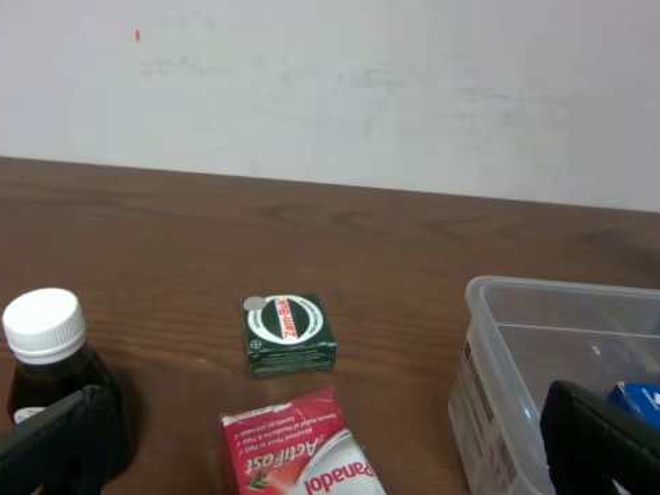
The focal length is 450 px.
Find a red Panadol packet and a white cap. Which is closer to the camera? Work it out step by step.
Red Panadol packet: at (293, 447), depth: about 23.3 cm
White cap: at (43, 318), depth: about 19.1 cm
Comparison: 19.1 < 23.3
Answer: white cap
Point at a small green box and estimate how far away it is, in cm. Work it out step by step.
Location: (290, 338)
Opposite edges: (244, 338), (331, 330)
Size in pixels = sqrt((331 - 244)^2 + (338 - 330)^2) = 87 px
True size: about 6.3 cm
Distance = focal length * true size / size in pixels = 450 * 6.3 / 87 = 32.6 cm
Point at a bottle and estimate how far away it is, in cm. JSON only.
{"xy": [61, 366], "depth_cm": 19.7}
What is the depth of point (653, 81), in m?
0.549
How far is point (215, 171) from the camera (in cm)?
60.7
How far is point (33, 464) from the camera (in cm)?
7.4
